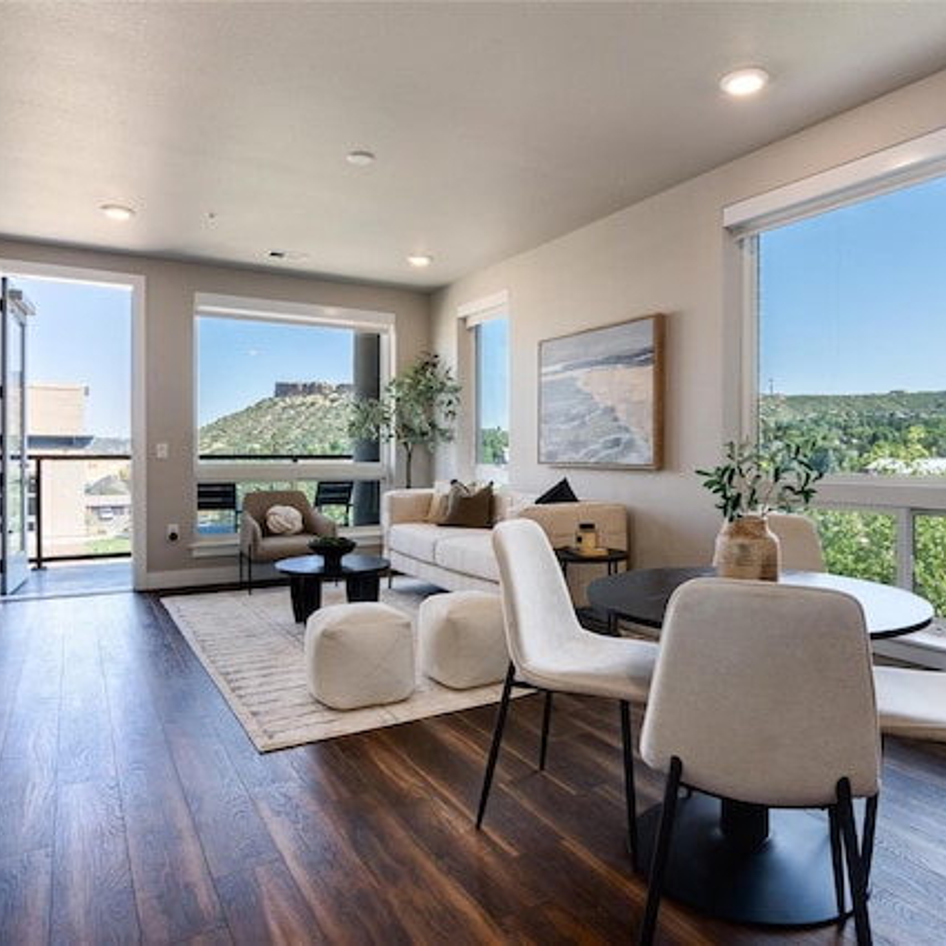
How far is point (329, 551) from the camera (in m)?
4.359
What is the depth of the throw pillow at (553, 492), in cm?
461.3
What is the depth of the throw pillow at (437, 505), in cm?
566.4
